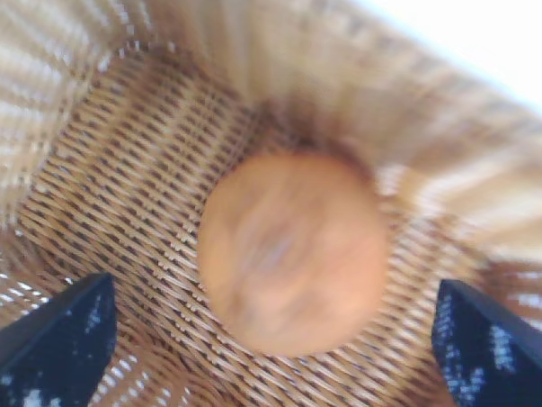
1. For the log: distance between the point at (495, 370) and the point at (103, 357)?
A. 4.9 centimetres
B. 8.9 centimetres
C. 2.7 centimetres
B.
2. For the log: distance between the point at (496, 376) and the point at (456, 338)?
1.7 centimetres.
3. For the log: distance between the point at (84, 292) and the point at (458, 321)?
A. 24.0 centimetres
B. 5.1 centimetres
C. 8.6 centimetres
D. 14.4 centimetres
C.
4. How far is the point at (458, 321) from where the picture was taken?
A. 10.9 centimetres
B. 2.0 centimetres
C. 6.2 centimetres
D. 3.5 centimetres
A.
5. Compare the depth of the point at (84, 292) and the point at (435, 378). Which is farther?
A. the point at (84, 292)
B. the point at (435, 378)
B.
